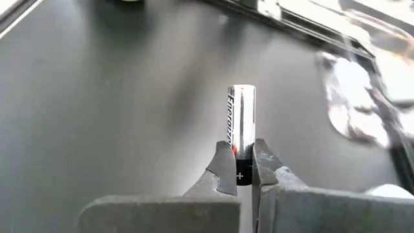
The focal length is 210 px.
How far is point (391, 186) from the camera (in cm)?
38.2
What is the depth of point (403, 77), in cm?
55.7
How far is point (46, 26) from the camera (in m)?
0.335
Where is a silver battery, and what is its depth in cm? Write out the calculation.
Position in the image: (241, 130)
Edges: (227, 134), (254, 135)
Apparent size = sqrt((254 - 227)^2 + (135 - 134)^2) = 27 px
True size: about 1.4 cm
Distance = focal length * true size / apparent size = 210 * 1.4 / 27 = 10.9 cm
